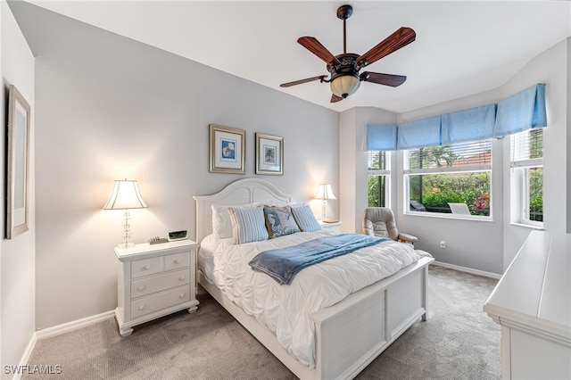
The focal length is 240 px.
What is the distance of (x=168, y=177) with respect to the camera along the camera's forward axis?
8.89ft

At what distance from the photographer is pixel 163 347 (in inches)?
76.3

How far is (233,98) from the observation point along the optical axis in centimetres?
321

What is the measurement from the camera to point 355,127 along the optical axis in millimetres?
4438

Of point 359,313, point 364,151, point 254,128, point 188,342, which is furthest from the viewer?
point 364,151

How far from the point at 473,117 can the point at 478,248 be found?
2.06 m

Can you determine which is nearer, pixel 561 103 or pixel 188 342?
pixel 188 342

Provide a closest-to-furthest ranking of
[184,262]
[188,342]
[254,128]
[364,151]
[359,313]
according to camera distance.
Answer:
[359,313]
[188,342]
[184,262]
[254,128]
[364,151]

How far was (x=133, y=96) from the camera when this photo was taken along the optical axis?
8.18 ft

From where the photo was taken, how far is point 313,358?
4.65 feet

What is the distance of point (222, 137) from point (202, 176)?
1.86 feet

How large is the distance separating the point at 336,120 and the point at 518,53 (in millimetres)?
2589

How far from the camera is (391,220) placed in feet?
13.6

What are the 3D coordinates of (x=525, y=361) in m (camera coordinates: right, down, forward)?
(0.61, 0.43, 0.60)

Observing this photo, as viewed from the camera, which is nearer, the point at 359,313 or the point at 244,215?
the point at 359,313

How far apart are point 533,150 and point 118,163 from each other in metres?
5.04

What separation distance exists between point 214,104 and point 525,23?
10.9ft

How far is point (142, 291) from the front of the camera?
2.17m

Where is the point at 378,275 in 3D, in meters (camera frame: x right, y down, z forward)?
(0.73, 0.67, 1.84)

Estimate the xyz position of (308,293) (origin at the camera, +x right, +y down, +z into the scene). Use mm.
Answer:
(148, 674, 1526)

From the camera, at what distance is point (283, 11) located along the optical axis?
6.72 feet

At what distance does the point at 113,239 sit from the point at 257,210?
4.90ft

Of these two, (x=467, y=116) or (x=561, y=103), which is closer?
(x=561, y=103)
